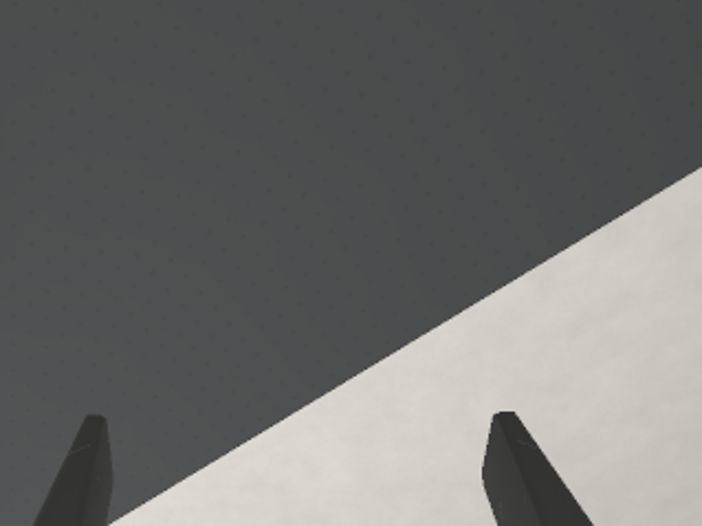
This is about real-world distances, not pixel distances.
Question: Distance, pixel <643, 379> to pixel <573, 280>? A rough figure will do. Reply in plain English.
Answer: It's about 0.2 m.

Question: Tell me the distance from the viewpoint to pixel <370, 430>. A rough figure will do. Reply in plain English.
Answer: I'd say 1.2 m.

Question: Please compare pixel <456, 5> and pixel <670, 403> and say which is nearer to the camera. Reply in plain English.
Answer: Pixel <456, 5> is nearer.

